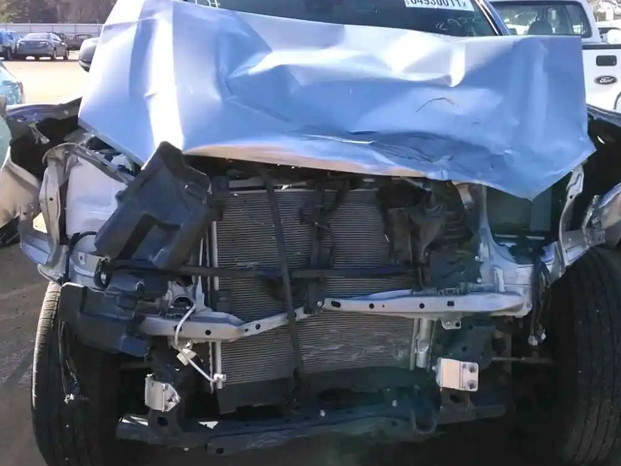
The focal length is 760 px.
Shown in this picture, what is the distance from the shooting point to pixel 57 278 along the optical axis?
2.60m

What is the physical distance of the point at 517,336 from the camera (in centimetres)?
291

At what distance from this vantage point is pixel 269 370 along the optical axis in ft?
9.02

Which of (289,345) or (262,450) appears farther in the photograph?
(262,450)

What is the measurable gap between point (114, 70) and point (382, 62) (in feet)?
3.27

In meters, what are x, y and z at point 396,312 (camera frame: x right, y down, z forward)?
(0.29, 0.26, 2.53)

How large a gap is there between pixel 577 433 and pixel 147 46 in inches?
85.6

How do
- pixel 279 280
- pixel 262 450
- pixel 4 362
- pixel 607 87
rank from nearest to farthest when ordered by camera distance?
pixel 279 280, pixel 262 450, pixel 4 362, pixel 607 87

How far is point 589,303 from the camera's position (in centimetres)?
287

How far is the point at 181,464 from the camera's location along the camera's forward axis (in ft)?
10.8

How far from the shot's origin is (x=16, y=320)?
4.82 metres

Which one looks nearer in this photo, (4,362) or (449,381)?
(449,381)

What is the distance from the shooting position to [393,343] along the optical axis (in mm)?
2778

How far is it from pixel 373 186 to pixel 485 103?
516mm

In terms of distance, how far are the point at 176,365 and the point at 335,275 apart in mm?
608

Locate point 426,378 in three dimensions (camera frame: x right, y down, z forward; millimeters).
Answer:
(428, 534, 2814)

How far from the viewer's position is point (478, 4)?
14.8ft

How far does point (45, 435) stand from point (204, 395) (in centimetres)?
61

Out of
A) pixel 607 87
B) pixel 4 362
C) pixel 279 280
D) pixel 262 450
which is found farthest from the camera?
pixel 607 87

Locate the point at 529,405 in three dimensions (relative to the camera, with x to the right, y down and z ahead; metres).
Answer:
(0.92, 0.73, 3.20)

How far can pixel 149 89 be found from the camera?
2660 mm

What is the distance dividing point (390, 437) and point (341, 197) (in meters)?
0.88

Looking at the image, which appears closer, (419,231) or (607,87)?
(419,231)
